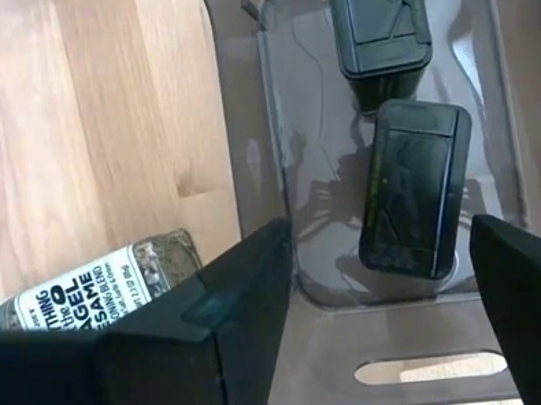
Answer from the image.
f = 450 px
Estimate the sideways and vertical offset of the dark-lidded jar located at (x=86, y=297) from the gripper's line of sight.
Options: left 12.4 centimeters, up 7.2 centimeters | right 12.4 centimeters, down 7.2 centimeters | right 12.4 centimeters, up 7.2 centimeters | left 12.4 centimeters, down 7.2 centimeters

left 12.4 centimeters, down 7.2 centimeters

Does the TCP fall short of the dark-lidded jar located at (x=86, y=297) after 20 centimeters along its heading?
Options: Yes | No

No

